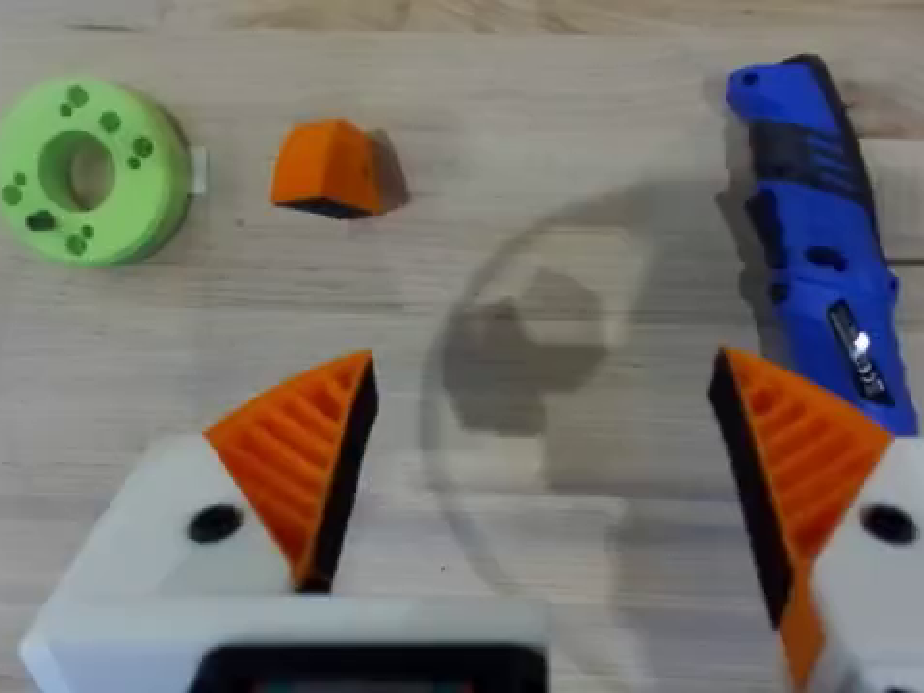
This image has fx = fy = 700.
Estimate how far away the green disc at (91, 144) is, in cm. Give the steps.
Real size ≈ 8.6 cm
Endpoints: (91, 79), (91, 264)
Size in the image = 264 - 79 = 185 px
Distance from the camera = focal length * real size / size in the image = 700 * 8.6 / 185 = 32.5 cm
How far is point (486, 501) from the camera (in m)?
0.36
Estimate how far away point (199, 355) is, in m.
0.36
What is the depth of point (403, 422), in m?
0.36
